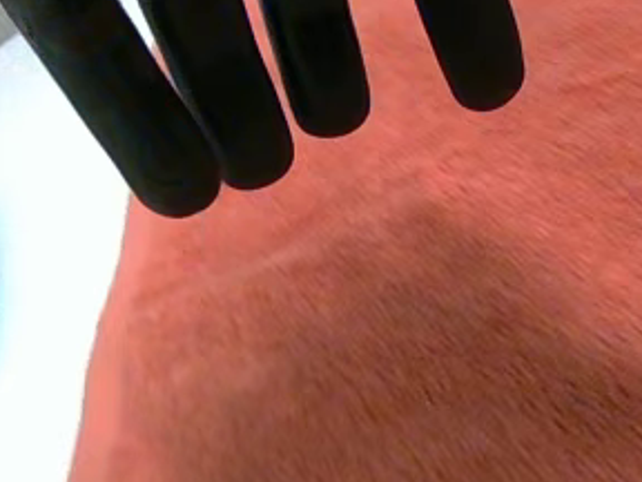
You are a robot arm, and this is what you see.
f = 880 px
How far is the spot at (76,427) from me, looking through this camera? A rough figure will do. The camera is separated from the spot at (76,427) by 24 centimeters.
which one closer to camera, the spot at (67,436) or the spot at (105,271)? Between the spot at (67,436) and the spot at (105,271), the lens is nearest to the spot at (67,436).
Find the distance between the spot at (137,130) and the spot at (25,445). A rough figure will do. The real-world distance between the spot at (137,130) and the spot at (25,445) is approximately 16 centimeters.
